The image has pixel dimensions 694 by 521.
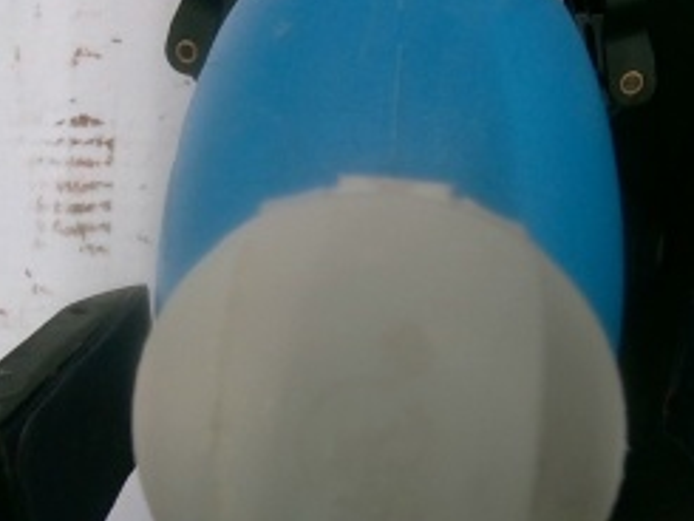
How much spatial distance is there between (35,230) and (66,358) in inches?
10.54

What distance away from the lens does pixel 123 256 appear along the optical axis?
0.326 meters

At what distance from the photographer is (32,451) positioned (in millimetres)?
77

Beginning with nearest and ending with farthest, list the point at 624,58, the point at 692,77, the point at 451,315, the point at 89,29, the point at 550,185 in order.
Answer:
the point at 451,315 → the point at 550,185 → the point at 624,58 → the point at 89,29 → the point at 692,77

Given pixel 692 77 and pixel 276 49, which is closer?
pixel 276 49

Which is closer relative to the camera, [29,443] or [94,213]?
[29,443]

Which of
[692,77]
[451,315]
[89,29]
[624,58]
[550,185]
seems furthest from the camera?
[692,77]

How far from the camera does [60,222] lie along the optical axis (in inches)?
12.76

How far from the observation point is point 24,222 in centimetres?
32.4

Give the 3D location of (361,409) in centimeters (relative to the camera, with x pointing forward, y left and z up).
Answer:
(4.3, -0.1, -1.1)

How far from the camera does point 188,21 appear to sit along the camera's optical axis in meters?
0.123

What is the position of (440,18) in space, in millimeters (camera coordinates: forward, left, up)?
(62, -9, 24)

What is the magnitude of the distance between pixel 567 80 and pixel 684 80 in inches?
15.36

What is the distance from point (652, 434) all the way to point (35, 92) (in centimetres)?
42.5

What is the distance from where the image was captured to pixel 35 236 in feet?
1.065

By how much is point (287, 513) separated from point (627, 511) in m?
0.466

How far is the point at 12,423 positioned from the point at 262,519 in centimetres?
4.7

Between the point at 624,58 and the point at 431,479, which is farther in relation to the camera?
the point at 624,58

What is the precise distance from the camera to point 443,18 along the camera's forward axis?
0.062 meters

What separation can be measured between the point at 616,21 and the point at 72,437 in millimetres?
111

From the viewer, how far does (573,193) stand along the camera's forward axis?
0.068m

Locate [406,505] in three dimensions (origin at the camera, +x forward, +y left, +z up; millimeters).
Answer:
(44, -4, -18)

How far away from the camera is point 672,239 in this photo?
0.437 meters
